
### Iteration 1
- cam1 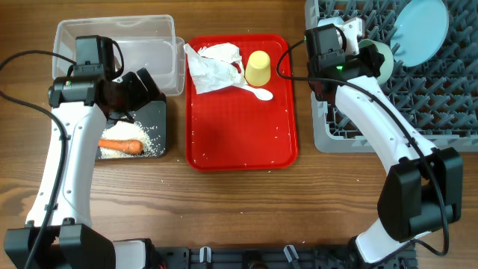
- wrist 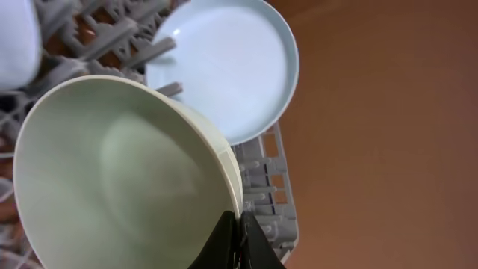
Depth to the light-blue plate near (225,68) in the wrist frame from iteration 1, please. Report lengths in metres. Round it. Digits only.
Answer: 0.31
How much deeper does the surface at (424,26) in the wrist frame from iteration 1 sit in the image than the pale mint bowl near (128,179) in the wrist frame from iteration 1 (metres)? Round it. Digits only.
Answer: 0.32

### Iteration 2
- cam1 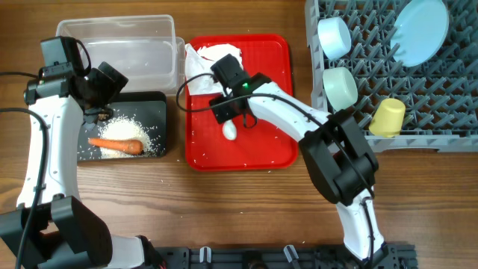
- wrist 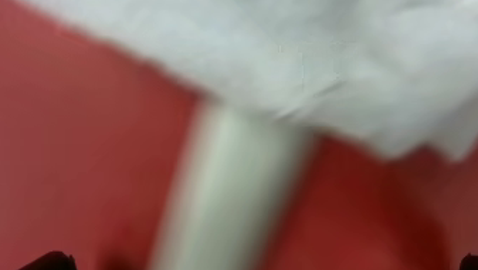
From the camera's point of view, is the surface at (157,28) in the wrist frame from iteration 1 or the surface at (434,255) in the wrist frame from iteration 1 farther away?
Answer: surface at (434,255) in the wrist frame from iteration 1
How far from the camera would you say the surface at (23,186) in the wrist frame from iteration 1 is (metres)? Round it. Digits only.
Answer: 0.11
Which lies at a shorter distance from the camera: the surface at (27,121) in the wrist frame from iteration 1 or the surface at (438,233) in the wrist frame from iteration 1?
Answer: surface at (27,121) in the wrist frame from iteration 1
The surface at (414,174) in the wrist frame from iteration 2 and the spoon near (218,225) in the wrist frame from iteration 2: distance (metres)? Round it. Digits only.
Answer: 0.05
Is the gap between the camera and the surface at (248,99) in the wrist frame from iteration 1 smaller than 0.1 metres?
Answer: nope
